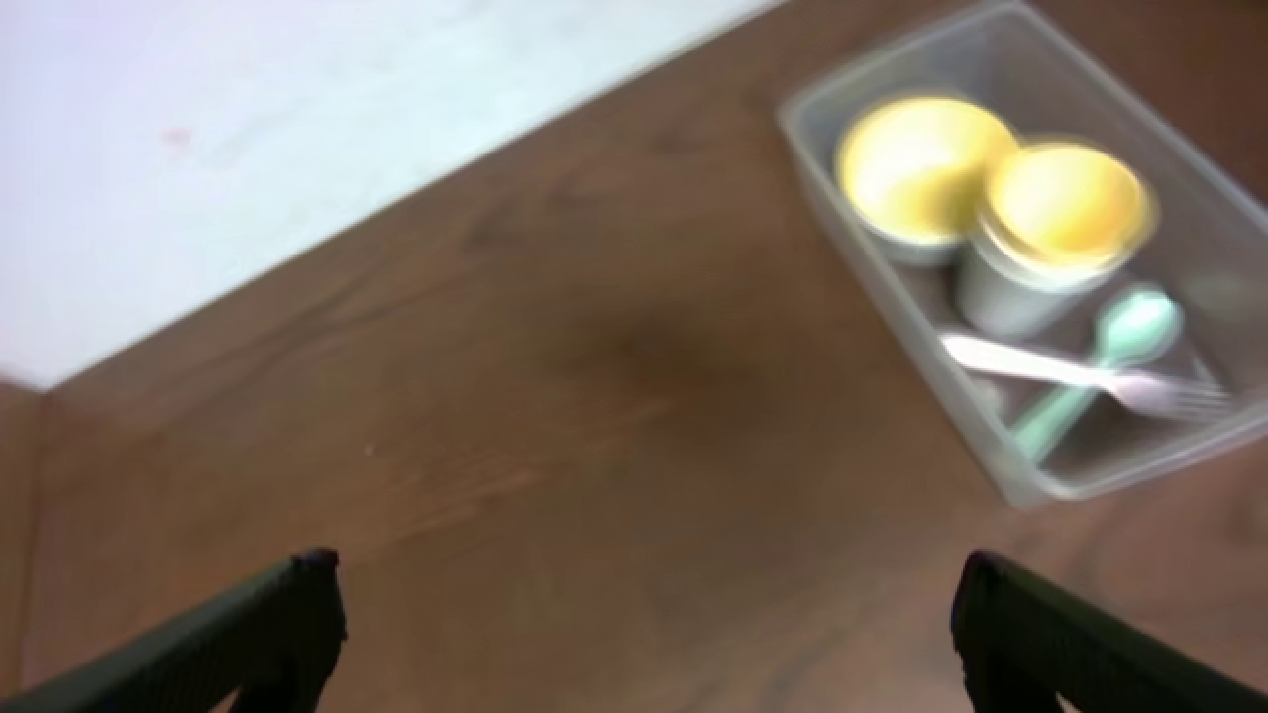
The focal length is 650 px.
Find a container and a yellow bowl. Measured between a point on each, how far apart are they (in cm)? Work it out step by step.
Container: at (993, 58), depth ≈ 48.7 cm
Yellow bowl: at (918, 151), depth ≈ 47.5 cm
Gap in the image plane ≈ 9.9 cm
Depth gap = 48.7 − 47.5 = 1.2 cm
Distance = √(gap in the image plane² + depth gap²) = √(9.9² + 1.2²) = 10.0 cm
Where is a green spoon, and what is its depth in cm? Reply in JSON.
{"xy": [1142, 317], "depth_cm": 42.4}
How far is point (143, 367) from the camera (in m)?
0.675
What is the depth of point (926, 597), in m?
0.403
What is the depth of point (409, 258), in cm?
63.6
